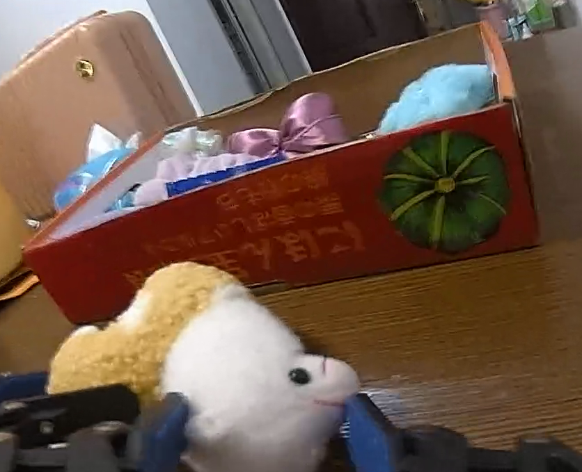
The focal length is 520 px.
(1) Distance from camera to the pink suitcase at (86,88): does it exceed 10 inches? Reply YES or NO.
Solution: YES
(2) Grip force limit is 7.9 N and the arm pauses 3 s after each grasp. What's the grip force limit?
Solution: The grip force limit is 7.9 N.
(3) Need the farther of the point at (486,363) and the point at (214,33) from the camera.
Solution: the point at (214,33)
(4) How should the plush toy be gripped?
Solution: Gently, around its soft body
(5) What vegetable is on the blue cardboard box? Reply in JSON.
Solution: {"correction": "the cardboard box is red, not blue", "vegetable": "a green pumpkin"}
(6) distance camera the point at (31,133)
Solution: around 26.5 inches
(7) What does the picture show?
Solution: A gripper is at a white and tan plush toy on a wooden table, with an open box of assorted items behind it.
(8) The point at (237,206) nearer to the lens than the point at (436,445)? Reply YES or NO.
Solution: NO
